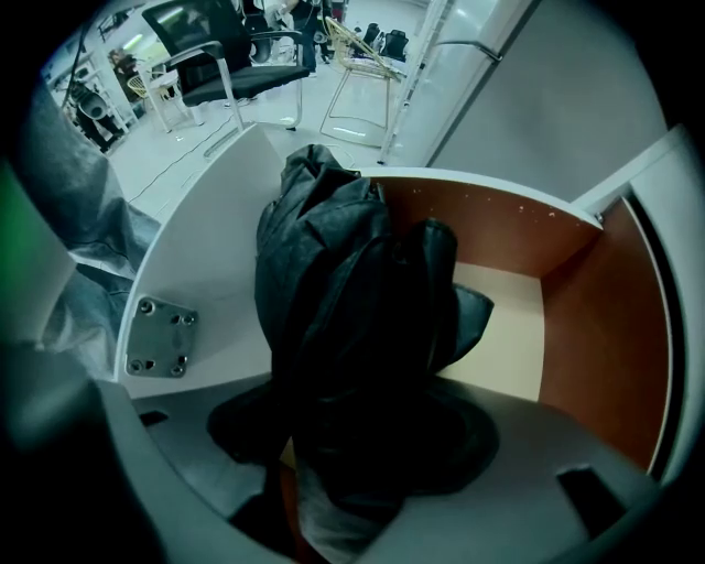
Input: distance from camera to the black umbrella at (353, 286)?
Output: I'd say 7.0 centimetres.
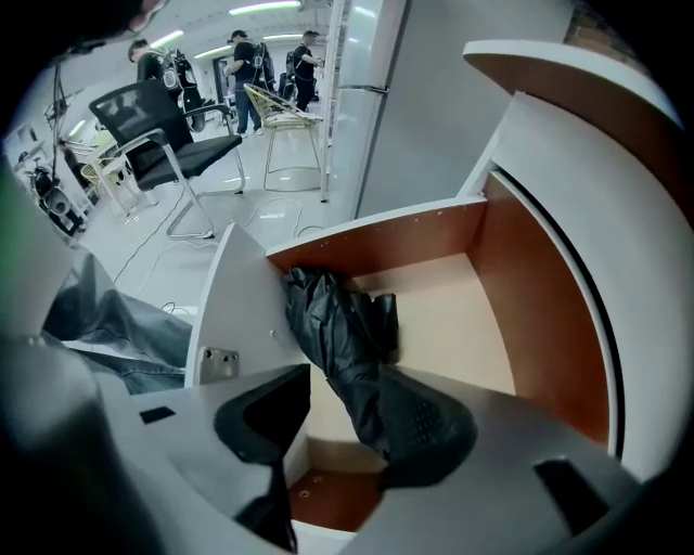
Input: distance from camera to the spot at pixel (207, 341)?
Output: I'd say 9.8 centimetres.
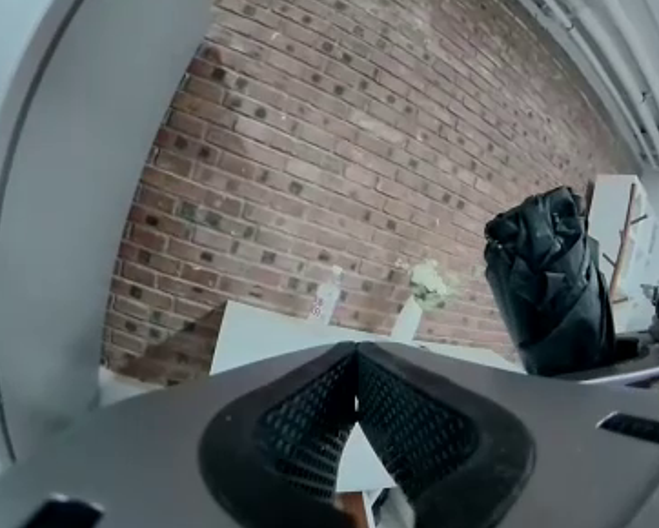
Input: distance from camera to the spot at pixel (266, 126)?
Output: I'd say 73.0 centimetres.
